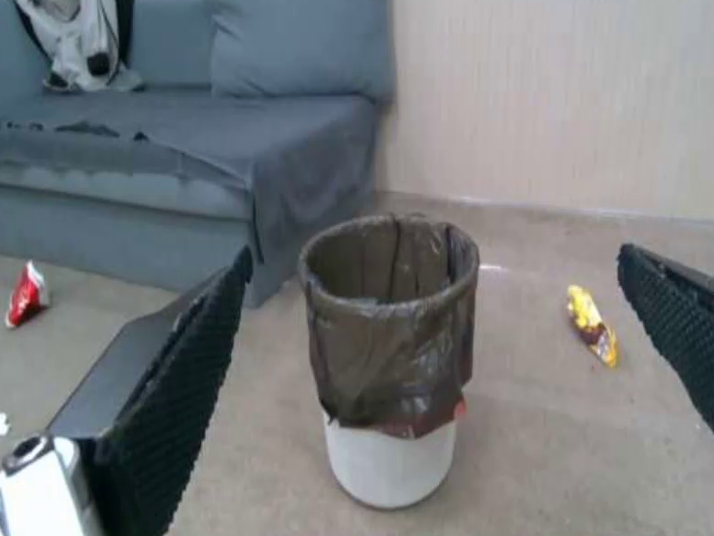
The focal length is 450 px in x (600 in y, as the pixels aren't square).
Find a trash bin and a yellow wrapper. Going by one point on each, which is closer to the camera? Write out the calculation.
Trash bin: pixel (387, 282), depth ≈ 73.4 cm
Yellow wrapper: pixel (600, 338), depth ≈ 91.8 cm
Comparison: 73.4 < 91.8
Answer: trash bin
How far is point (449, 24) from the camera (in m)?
1.52
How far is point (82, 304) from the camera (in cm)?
112.1
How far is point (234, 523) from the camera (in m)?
0.61
